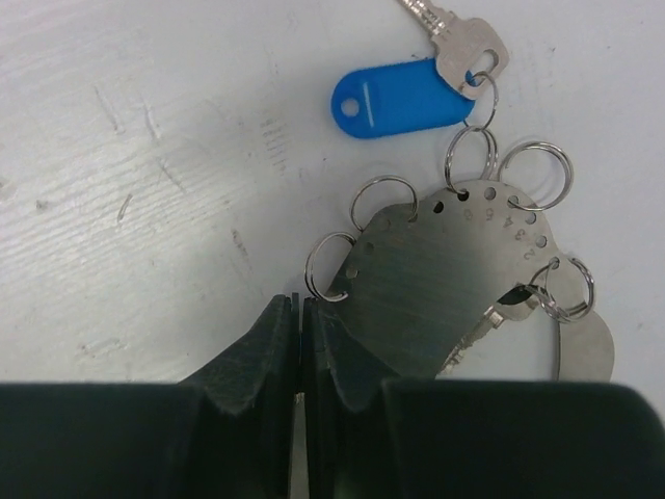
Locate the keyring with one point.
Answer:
(433,270)

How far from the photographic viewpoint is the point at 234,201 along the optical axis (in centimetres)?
14.5

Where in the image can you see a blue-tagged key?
[401,101]

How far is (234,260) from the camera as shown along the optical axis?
0.485ft

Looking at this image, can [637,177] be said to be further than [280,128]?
Yes

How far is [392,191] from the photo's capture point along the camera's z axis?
6.07 inches

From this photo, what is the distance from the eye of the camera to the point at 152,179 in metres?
0.138

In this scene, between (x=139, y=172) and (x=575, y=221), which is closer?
(x=139, y=172)

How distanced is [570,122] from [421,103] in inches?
2.25

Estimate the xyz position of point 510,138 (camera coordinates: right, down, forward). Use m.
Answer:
(0.061, -0.038, 0.159)

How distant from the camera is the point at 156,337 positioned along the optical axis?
14.7 cm

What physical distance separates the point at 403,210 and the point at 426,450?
0.413 feet

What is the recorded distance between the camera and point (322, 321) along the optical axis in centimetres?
11.2

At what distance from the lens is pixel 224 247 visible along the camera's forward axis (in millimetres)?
147

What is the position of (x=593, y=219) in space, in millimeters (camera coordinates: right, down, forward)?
(96, -11, 171)

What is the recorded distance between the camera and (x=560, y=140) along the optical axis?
0.163 meters

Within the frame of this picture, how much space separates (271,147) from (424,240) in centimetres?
6.0

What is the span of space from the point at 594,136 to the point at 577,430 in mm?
162

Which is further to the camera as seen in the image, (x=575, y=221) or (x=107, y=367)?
(x=575, y=221)
